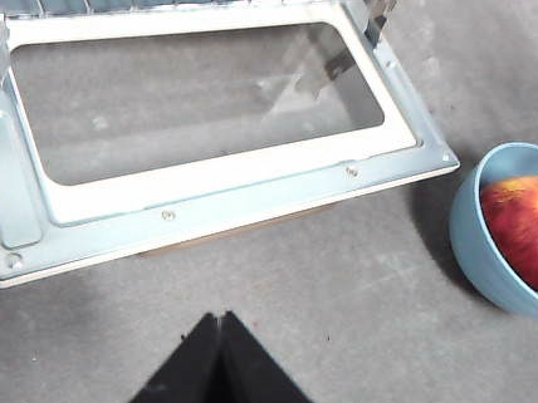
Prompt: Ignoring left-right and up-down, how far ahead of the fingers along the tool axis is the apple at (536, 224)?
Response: The apple at (536, 224): 214mm.

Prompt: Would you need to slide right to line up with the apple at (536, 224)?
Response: Yes.

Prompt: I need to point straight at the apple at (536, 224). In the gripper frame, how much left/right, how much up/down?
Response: You'd move 190mm to the right and 70mm down.

